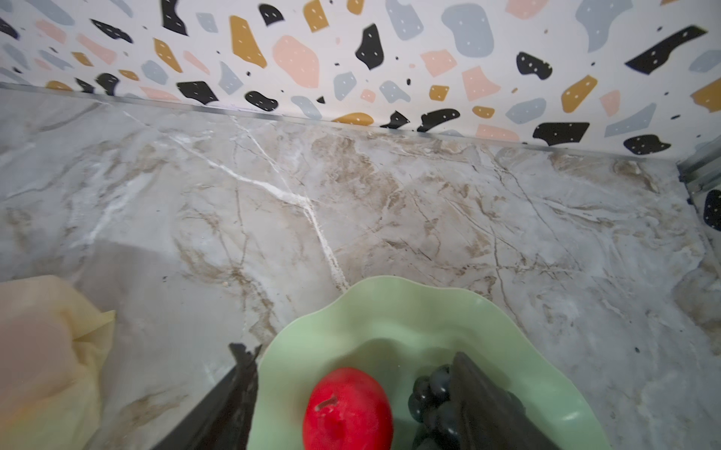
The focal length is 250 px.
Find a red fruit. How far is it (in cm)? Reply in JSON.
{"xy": [349, 419], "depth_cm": 15.4}
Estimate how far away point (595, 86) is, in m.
0.260
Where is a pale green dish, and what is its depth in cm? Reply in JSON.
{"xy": [396, 327], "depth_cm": 19.5}
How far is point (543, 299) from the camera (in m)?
0.234
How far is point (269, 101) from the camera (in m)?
0.361
